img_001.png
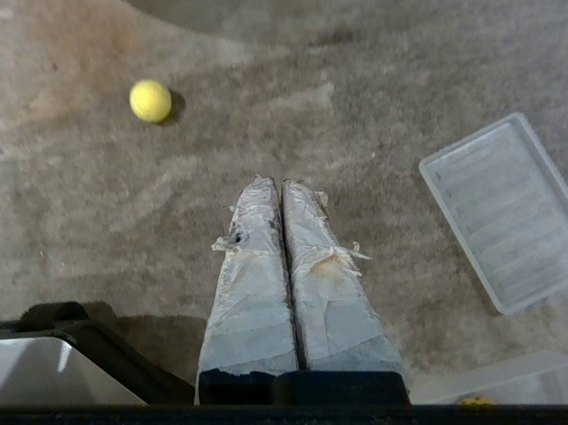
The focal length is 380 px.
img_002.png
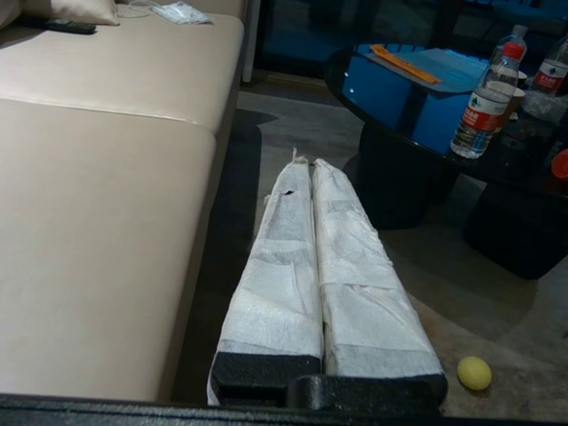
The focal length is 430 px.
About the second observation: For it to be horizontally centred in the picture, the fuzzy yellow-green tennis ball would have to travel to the left.
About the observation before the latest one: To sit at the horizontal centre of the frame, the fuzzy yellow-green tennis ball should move right.
